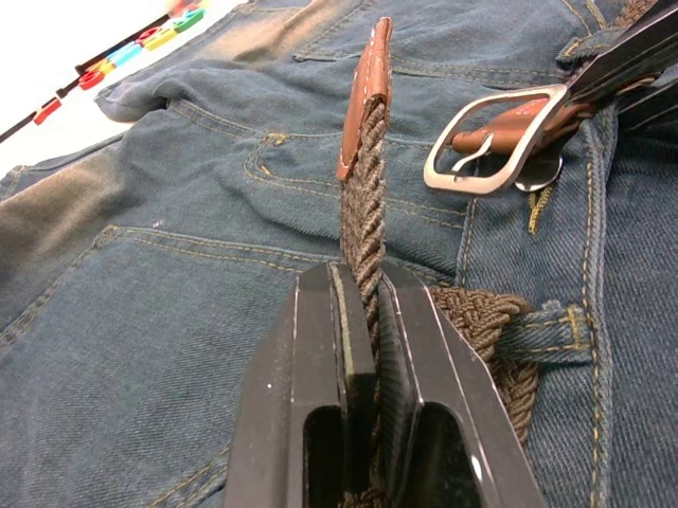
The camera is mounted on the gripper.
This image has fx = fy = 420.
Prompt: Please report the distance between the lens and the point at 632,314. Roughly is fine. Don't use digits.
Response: One hundred ten millimetres

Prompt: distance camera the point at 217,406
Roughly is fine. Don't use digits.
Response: One hundred thirty-nine millimetres

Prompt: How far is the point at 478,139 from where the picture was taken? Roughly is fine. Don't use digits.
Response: One hundred forty-five millimetres

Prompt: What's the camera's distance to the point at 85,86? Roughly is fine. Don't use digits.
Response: Five hundred thirty-five millimetres

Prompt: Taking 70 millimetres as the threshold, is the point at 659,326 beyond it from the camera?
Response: Yes

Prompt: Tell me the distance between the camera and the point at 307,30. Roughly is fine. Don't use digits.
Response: Three hundred forty-seven millimetres

